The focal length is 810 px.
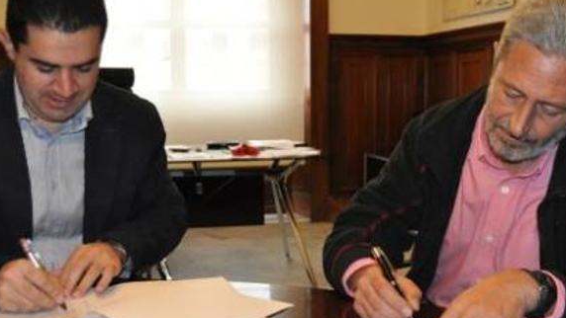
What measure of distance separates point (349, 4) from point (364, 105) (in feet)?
2.54

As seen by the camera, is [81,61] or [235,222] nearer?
[81,61]

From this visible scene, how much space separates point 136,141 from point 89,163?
114 mm

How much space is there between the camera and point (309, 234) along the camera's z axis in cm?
572

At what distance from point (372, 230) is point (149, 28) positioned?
4814 millimetres

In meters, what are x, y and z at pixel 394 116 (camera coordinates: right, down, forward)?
(0.87, -0.34, 6.39)

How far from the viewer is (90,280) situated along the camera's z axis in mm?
1357

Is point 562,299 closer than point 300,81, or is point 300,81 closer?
point 562,299

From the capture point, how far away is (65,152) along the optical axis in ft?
5.55

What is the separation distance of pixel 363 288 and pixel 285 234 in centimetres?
374

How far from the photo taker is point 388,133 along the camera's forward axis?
252 inches

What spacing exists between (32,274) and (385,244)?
26.7 inches

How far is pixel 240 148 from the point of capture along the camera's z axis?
431 centimetres

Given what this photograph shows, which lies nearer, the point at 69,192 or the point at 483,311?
the point at 483,311

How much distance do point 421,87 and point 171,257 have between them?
98.8 inches

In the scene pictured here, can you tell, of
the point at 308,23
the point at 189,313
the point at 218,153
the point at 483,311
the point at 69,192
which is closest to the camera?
the point at 483,311

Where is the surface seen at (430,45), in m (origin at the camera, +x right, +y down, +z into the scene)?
(1.13, -0.86, 6.27)

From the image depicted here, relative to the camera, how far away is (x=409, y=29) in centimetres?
634

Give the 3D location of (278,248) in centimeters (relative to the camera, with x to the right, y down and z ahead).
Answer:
(-3, 59, 532)

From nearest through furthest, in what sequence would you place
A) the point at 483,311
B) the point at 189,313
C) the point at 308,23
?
the point at 483,311 → the point at 189,313 → the point at 308,23

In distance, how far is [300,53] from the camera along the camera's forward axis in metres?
6.32

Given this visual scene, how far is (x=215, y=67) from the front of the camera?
20.4 feet

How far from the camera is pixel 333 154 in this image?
6.29m
